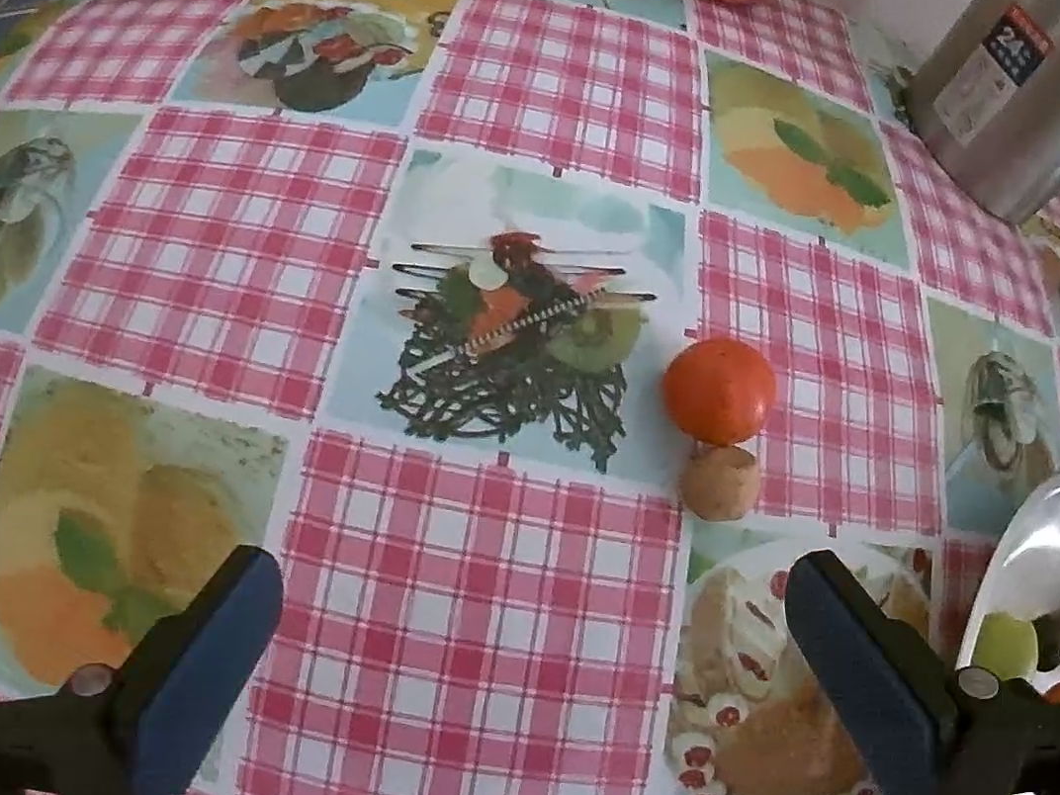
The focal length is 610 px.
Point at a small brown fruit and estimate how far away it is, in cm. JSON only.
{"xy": [719, 484], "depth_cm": 17.8}
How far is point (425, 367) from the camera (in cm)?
19.8
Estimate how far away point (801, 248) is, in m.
0.246
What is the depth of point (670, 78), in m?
0.270
